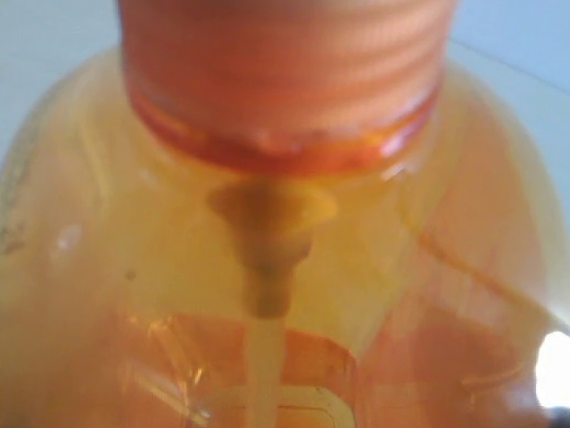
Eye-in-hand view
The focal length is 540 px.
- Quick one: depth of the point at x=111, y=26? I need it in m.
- Estimated at 0.366 m.
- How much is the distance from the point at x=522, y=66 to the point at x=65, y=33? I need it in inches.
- approx 16.6 in
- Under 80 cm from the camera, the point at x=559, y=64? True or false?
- true
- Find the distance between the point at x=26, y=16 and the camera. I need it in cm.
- 33.7 cm, roughly.
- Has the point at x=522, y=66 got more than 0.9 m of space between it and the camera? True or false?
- false
